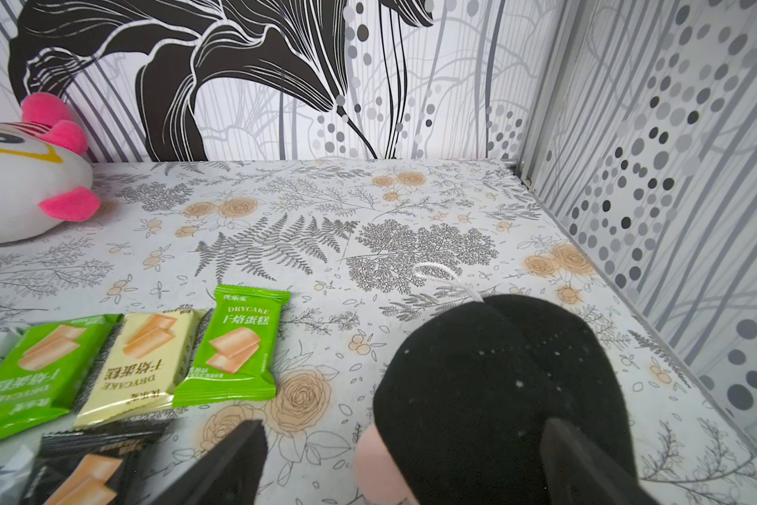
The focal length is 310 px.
remaining stroke from the gripper tips to the black toy at pixel (492,390): 1.4 cm
the black toy at pixel (492,390) left/right of gripper: right
wrist frame vert delta from the gripper axis to the black toy at pixel (492,390): 0.4 cm up
